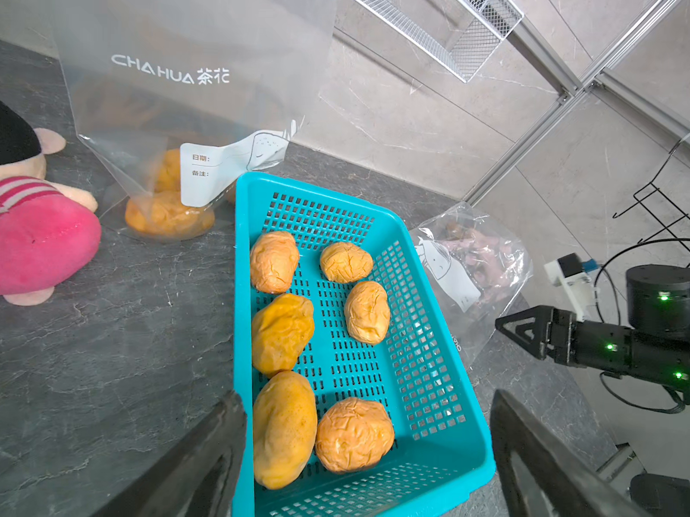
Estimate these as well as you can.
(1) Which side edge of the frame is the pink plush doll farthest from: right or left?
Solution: right
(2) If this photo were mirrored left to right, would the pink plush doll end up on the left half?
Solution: no
